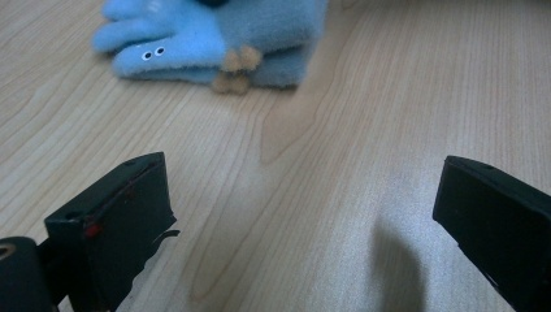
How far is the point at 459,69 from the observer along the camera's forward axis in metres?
0.156

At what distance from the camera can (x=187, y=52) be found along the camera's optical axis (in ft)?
0.444

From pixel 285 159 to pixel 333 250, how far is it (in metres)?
0.043

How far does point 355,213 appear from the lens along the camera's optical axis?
0.368 feet

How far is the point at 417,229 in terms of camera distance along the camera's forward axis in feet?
0.357

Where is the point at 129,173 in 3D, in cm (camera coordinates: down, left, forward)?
(0.4, 3.7, 7.1)

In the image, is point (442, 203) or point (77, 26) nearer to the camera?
point (442, 203)

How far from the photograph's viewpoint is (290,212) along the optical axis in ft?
0.370

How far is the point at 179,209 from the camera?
0.373ft

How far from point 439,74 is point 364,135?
64 mm

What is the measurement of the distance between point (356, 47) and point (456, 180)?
0.371ft

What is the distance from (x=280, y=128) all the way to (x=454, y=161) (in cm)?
7.5

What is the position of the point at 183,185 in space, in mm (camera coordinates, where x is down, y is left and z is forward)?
(12, 39, 120)

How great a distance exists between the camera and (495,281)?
69 millimetres

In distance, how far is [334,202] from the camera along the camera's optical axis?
115 mm

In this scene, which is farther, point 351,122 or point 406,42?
point 406,42

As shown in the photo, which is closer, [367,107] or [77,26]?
[367,107]

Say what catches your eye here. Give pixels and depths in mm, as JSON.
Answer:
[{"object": "glove", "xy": [215, 39], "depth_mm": 135}]
